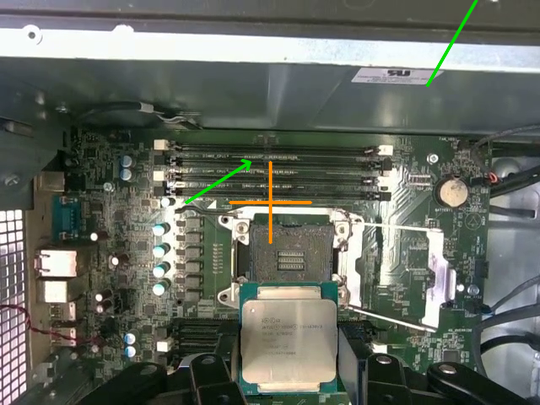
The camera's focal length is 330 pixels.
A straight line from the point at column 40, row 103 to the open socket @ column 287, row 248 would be 16.5 centimeters long.
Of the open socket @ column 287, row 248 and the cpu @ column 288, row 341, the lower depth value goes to the cpu.
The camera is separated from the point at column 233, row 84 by 14.1 centimeters.
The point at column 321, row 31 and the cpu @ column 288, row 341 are 11.8 centimeters apart.
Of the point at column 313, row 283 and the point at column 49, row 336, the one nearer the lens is the point at column 313, row 283.
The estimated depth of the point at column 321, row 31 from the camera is 8.4 centimeters.
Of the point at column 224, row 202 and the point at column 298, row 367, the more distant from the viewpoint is the point at column 224, row 202.
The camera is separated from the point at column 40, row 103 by 16.3 centimeters.
